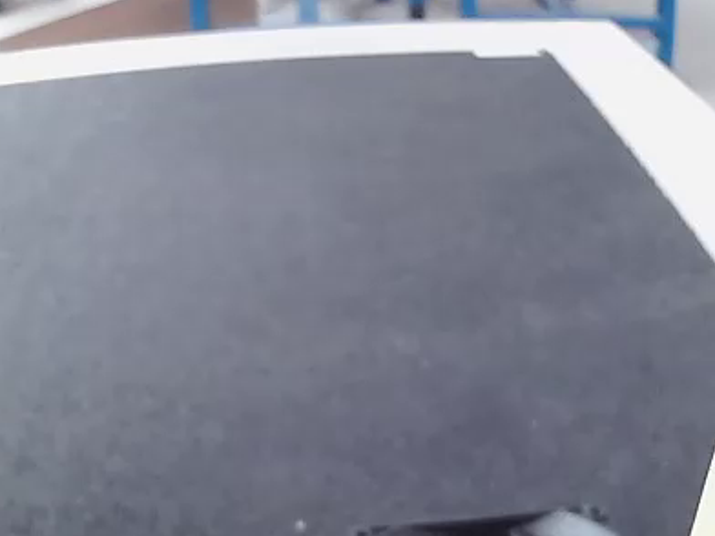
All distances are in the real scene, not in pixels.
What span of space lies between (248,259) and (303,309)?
6.7 centimetres

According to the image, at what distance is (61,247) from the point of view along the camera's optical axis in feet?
1.992

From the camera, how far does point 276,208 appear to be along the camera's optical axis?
2.119 ft

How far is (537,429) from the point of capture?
0.434 meters

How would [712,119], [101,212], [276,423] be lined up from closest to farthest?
[276,423]
[101,212]
[712,119]

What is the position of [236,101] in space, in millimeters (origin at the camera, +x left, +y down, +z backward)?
(103, -144, -851)

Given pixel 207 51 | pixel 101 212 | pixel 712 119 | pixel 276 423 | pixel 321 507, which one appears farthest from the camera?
pixel 207 51

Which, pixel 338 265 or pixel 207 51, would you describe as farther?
pixel 207 51

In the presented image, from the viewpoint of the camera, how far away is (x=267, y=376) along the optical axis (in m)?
0.476

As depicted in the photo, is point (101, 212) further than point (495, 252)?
Yes

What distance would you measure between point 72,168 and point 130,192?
7.6 cm

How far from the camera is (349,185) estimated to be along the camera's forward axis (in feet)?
2.230

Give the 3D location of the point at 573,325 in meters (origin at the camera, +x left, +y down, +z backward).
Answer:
(-0.112, 0.029, -0.512)

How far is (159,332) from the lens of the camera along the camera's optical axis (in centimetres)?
51.4

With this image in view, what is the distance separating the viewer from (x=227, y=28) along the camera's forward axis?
3.321m

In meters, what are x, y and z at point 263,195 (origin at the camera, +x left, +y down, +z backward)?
(0.062, -0.048, -0.665)

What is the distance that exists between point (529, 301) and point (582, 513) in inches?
8.23

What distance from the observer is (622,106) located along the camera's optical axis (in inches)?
32.84

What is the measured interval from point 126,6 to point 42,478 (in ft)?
9.412

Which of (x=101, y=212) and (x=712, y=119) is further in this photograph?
(x=712, y=119)

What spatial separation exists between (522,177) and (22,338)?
13.97 inches

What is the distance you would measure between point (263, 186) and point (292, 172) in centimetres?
3.2

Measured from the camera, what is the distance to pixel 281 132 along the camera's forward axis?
0.776 m
